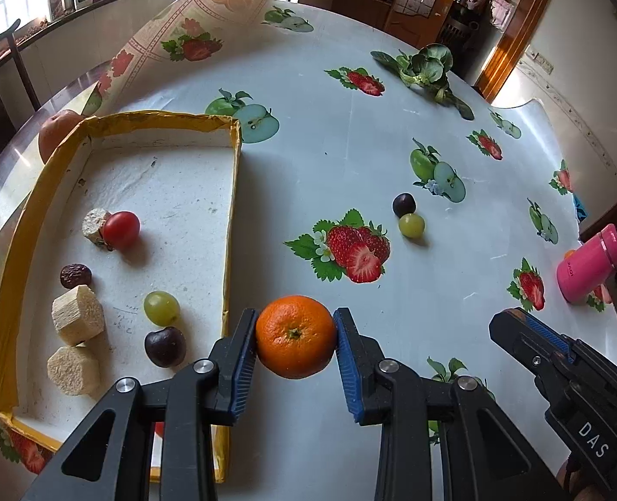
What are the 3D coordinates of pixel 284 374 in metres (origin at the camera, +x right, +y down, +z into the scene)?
(-0.009, 0.052, 0.103)

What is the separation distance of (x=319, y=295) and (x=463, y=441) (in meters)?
0.16

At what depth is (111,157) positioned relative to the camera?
0.704 feet

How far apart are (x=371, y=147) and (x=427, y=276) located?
0.526 ft

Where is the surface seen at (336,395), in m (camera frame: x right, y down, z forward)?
(0.021, 0.103, 0.170)

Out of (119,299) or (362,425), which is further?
(119,299)

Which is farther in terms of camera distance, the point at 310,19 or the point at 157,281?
the point at 310,19

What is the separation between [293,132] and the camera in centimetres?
27.7

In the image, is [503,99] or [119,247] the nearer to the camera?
[119,247]

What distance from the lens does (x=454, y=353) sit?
0.653 feet

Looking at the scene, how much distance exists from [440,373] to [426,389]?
0.15 meters

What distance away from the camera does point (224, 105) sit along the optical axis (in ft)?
0.89

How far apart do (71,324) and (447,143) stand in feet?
1.54

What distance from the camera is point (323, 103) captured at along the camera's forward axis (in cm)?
29.7

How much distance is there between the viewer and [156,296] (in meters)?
0.15

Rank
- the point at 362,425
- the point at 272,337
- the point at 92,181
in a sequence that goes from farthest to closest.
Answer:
1. the point at 92,181
2. the point at 272,337
3. the point at 362,425

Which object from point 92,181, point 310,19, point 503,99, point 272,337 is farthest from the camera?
point 503,99

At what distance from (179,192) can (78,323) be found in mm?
144

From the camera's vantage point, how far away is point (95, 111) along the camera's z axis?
232 millimetres

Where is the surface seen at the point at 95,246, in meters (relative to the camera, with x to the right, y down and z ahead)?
(-0.182, -0.003, 0.176)

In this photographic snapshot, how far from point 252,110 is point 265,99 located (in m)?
0.03

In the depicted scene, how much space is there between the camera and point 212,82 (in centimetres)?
27.9

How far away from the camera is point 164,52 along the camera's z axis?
26.5cm
